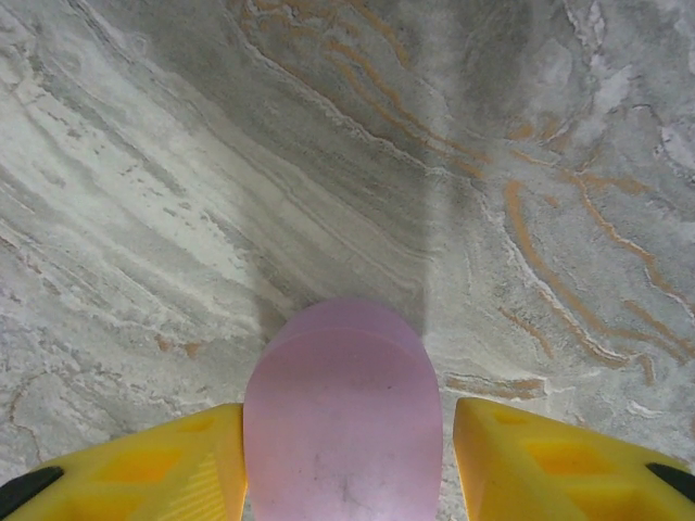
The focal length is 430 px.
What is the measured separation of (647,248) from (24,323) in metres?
0.15

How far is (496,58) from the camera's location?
88 millimetres

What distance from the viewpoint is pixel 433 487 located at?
0.08 meters

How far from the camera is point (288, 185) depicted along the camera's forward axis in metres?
0.10

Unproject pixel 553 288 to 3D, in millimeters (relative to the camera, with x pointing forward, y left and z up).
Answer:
(98, -48, -6)

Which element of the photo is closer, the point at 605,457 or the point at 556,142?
the point at 605,457

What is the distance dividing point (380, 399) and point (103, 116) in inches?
3.44

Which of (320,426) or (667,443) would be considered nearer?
(320,426)

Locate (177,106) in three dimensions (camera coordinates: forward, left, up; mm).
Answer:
(95, 39, 35)

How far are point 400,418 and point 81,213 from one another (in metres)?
0.09

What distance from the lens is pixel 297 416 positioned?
80 mm

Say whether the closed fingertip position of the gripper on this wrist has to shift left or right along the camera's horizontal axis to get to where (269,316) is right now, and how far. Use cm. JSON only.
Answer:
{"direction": "left", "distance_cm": 2.1}

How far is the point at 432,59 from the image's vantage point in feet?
0.29

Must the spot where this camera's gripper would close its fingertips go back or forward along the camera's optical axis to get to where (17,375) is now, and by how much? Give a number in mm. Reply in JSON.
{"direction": "forward", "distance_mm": 21}

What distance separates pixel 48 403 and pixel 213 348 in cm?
5.2

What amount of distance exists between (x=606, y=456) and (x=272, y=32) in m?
0.10

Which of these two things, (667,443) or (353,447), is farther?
(667,443)

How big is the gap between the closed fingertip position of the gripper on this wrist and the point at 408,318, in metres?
0.03

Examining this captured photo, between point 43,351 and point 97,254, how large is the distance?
3.3 cm

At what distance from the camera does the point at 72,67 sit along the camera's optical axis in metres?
0.09

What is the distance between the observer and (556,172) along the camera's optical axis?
0.303 ft

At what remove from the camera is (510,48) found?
0.286 ft

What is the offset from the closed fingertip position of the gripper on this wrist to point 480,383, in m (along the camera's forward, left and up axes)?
(0.012, -0.032, 0.005)

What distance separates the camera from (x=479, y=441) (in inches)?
3.06

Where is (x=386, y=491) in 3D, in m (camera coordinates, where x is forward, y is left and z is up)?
(0.081, -0.007, -0.044)
